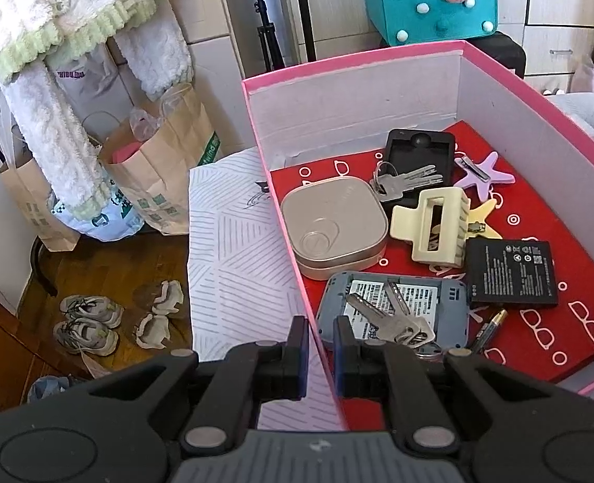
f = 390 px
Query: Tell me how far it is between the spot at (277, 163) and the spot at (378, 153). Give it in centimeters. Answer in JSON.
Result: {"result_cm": 9.4}
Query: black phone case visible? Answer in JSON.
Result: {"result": true}
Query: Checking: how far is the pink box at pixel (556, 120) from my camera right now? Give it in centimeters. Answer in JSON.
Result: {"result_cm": 21.8}
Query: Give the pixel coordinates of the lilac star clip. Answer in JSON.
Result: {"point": [485, 176]}
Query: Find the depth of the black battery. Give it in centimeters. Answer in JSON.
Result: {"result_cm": 22.7}
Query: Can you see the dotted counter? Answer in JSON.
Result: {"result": false}
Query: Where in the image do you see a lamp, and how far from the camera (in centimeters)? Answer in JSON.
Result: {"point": null, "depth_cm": null}
